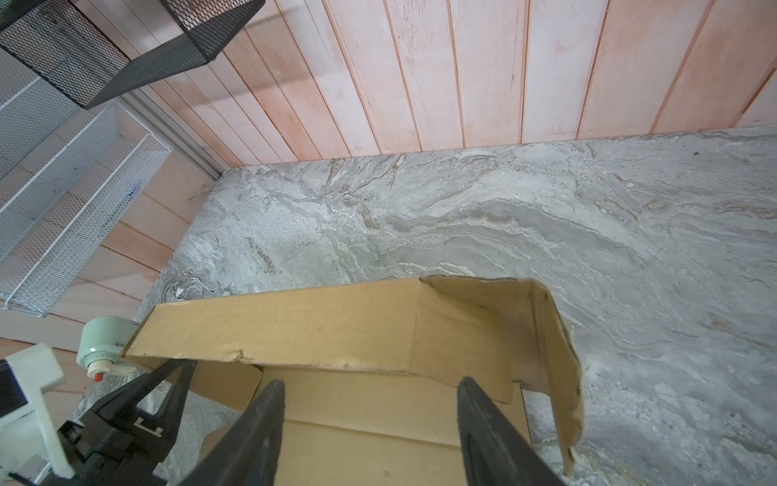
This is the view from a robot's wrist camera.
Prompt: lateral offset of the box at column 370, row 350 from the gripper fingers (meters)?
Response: right 0.002 meters

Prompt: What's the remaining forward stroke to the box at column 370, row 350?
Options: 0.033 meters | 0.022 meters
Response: 0.033 meters

